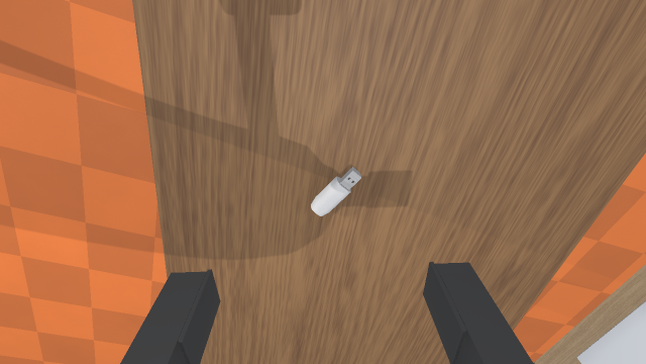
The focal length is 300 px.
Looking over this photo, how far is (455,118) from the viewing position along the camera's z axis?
18.1 centimetres

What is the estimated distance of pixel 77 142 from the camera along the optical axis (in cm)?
18.2

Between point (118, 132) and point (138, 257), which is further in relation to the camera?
point (138, 257)

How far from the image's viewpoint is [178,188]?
19.9 cm

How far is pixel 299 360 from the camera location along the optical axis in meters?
0.30

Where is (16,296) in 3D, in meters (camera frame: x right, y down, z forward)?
(-0.252, 0.094, 0.244)

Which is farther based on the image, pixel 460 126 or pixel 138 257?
pixel 138 257

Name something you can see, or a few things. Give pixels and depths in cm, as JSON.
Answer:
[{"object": "plug", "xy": [335, 192], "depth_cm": 19.0}]

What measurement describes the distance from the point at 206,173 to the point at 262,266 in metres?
0.09

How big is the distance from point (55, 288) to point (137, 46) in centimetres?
21.6

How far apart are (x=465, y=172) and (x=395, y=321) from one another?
157 mm

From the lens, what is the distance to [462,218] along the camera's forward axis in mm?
219

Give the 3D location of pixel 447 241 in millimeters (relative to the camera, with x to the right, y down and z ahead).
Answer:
(96, 46, 229)

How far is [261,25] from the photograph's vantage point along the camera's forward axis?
6.06 inches

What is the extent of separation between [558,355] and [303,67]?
2173 millimetres

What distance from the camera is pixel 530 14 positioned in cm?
15.5

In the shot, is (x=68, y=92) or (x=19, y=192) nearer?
(x=68, y=92)

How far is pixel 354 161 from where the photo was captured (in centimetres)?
19.3
